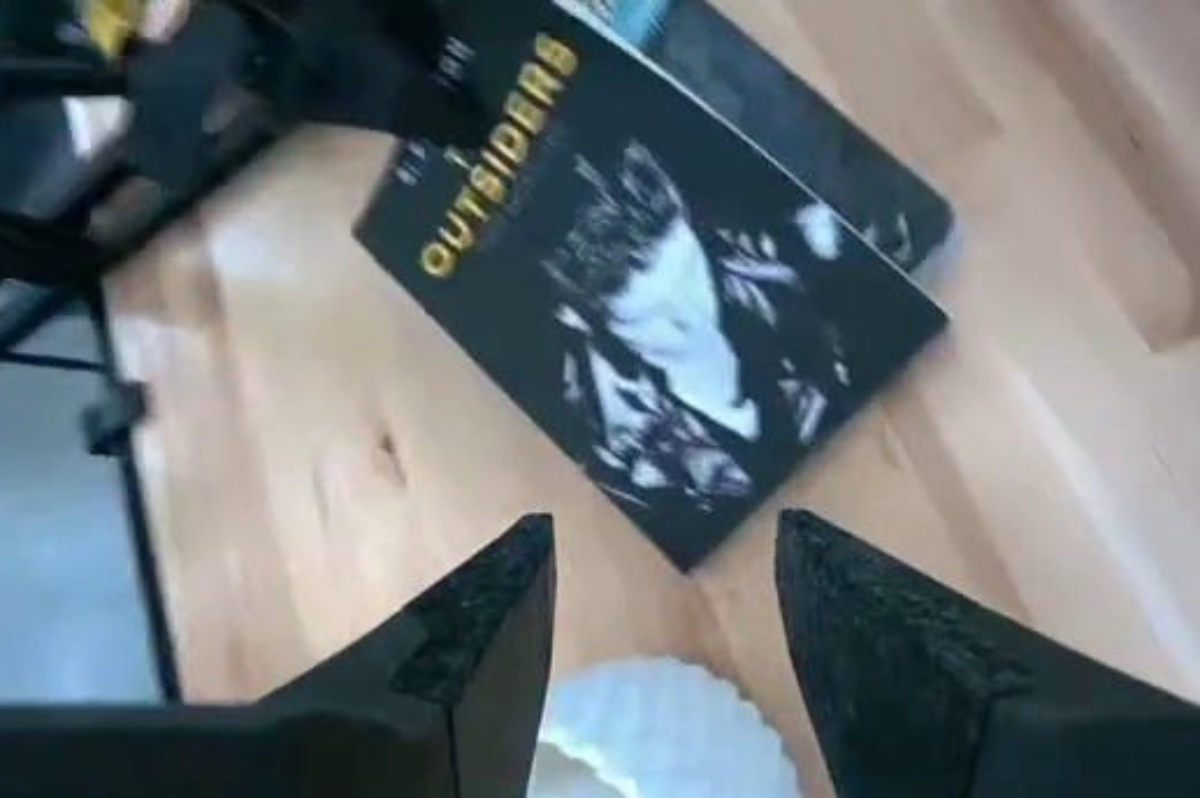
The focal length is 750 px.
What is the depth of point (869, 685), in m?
0.078
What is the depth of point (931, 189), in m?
0.269
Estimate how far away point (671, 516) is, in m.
0.304
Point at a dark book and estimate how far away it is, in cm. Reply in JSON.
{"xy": [674, 305], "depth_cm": 29.2}
